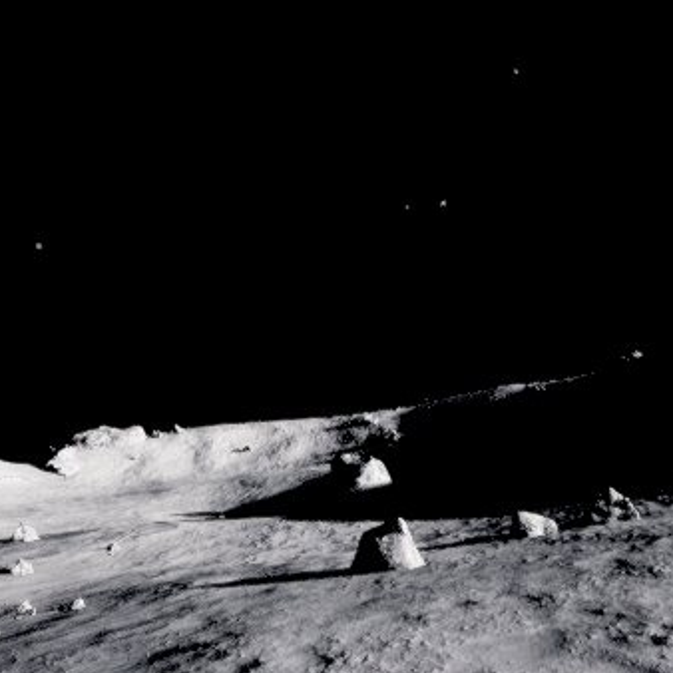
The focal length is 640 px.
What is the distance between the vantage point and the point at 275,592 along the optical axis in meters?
14.1

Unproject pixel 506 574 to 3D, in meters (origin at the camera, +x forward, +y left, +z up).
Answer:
(12.68, -3.42, -4.97)

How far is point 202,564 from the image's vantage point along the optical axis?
24.8 metres

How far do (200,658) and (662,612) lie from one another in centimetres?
663

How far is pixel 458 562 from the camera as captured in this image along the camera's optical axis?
1542 cm

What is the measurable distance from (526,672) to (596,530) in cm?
1296

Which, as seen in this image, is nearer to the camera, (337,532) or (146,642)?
(146,642)

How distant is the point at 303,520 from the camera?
125 ft

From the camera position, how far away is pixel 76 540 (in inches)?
1439

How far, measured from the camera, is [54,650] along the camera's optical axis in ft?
34.0

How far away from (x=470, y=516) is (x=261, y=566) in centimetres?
1565

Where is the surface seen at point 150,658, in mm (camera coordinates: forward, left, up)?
(9058, 2922, -5110)

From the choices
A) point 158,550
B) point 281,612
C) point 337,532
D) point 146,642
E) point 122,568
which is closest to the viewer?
point 146,642

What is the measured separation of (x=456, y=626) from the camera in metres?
9.18

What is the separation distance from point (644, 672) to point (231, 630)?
649 cm

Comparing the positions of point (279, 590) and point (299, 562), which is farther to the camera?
point (299, 562)

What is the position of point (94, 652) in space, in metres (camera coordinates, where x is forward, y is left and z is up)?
(9.89, 4.18, -5.52)

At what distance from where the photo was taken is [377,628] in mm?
9439

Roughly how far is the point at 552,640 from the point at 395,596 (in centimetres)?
412

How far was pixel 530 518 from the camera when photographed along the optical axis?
65.7ft

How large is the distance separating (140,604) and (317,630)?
7049 millimetres

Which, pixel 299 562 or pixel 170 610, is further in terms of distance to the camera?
pixel 299 562

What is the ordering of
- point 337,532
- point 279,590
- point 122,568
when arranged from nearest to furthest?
point 279,590 < point 122,568 < point 337,532
